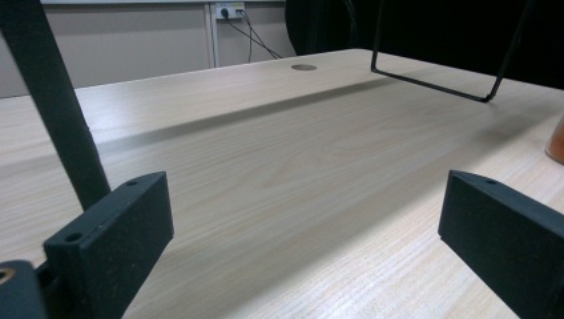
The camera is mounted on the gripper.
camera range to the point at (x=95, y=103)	0.33 m.
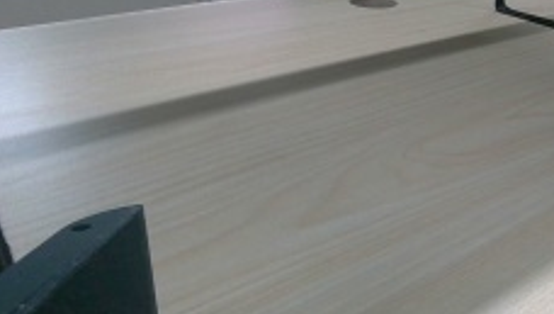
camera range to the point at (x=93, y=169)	0.24 m.
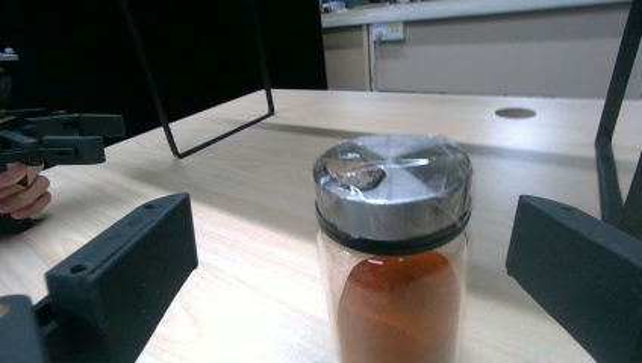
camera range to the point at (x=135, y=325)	0.07 m.
